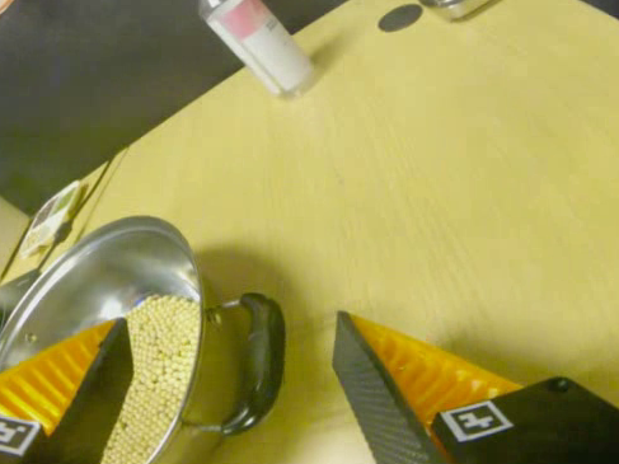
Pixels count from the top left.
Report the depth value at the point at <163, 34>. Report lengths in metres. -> 0.493
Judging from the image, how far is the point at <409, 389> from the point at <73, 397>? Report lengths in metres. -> 0.092
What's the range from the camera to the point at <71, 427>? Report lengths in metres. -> 0.079
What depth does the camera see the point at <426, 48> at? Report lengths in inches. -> 13.1
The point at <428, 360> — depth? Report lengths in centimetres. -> 12.0
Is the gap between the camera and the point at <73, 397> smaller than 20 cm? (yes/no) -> Yes
